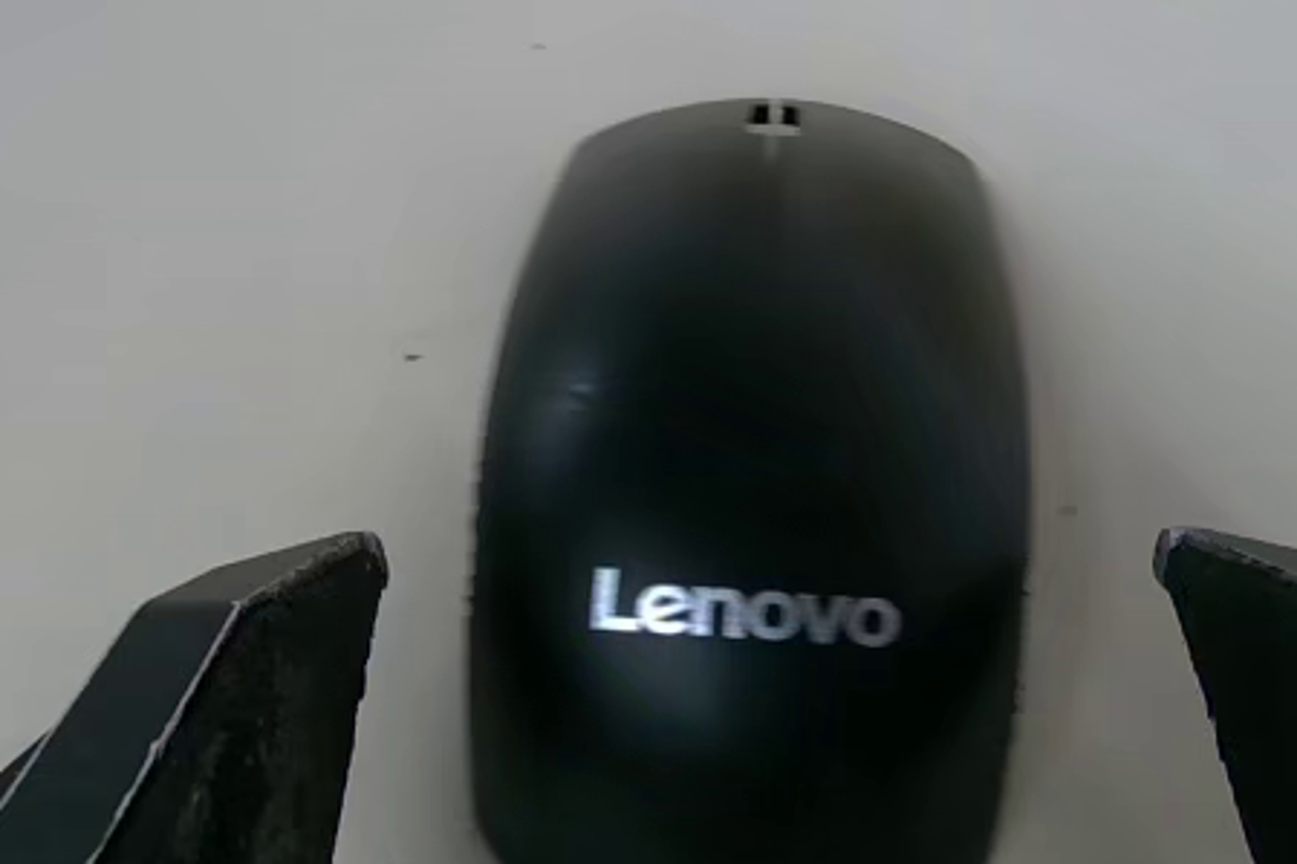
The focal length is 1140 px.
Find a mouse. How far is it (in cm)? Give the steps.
Position in the image: (749, 570)
Edges: (474, 522), (1027, 552)
Apparent size = √((1027 - 474)² + (552 - 522)²) = 554 px
True size ≈ 5.0 cm
Distance = focal length × true size / apparent size = 1140 × 5.0 / 554 = 10.3 cm
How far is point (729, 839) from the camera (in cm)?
9.6
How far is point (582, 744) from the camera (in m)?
0.10
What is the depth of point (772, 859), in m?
0.10
